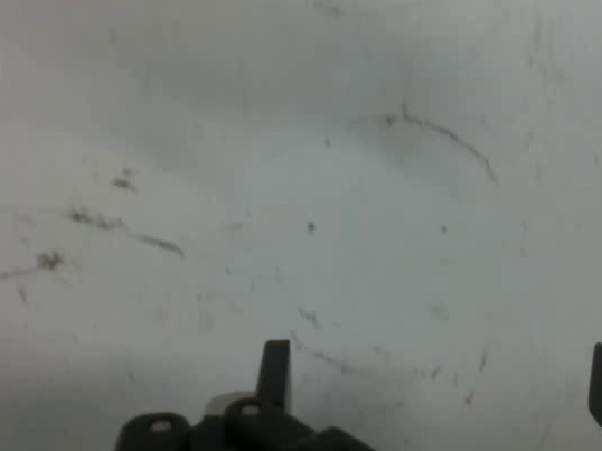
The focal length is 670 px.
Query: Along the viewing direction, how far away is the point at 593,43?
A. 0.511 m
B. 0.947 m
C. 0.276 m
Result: C
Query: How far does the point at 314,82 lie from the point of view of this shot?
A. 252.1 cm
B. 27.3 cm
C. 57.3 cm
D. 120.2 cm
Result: B
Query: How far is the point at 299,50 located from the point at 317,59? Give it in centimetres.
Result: 0.8 cm
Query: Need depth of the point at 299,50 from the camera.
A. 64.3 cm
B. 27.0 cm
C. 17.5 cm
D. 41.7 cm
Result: B
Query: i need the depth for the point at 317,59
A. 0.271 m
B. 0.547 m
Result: A
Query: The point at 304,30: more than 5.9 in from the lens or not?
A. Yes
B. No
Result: A
